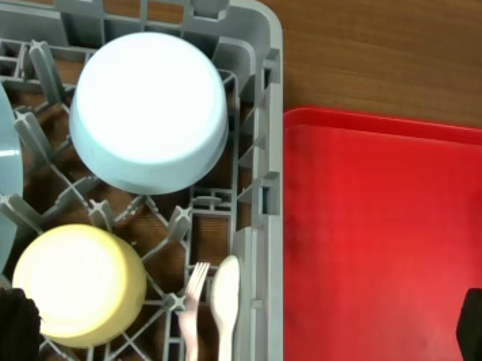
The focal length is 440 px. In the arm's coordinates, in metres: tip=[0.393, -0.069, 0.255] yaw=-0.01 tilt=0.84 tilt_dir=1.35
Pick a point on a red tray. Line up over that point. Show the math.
Red tray: pixel (417, 225)
Where the gripper would land: (168, 319)
Offset right in the image ≈ 0.223 m
Offset up in the image ≈ 0.084 m
Image right, in the arm's axes = (cos(yaw), sin(yaw)) = (cos(-0.01), sin(-0.01)) = (1.000, -0.010)
Image up, in the arm's axes = (-sin(yaw), cos(yaw)) = (0.010, 1.000)
Move = offset right * image right + offset up * image up = 0.223 * (1.000, -0.010) + 0.084 * (0.010, 1.000) = (0.224, 0.082) m
Goal = tip + move = (0.393, -0.069) + (0.224, 0.082) = (0.617, 0.013) m
Distance to move = sqrt(0.224^2 + 0.082^2) = 0.239 m
Lined up already (within 0.02 m)? 0.239 >= 0.02, so no
